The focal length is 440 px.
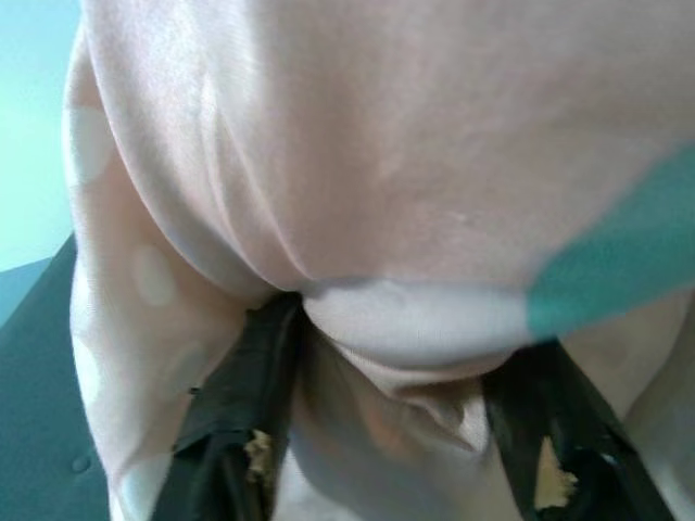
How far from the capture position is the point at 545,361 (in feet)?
0.233

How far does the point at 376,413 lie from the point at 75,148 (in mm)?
81

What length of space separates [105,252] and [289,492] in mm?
62

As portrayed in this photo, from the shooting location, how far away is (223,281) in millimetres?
86

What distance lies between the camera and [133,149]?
0.076 meters

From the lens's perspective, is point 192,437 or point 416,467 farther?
point 416,467

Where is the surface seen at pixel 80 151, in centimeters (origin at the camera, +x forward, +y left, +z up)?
(7.9, 4.9, 1.9)

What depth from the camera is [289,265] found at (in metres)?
0.075

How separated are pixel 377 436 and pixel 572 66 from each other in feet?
0.256

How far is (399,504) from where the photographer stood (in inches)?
3.95

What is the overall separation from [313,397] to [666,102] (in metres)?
0.084

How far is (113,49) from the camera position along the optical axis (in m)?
0.070

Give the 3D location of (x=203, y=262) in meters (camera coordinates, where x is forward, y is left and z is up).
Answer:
(0.082, 0.027, -0.001)

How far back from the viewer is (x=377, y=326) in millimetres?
76

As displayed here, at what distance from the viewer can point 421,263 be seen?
0.062 metres

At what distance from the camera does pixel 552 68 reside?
0.073 metres

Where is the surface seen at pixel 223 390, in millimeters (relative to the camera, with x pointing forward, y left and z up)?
(71, 20, -22)

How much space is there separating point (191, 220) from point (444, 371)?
0.051m

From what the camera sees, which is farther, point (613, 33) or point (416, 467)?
point (416, 467)

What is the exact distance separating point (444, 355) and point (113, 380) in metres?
0.069
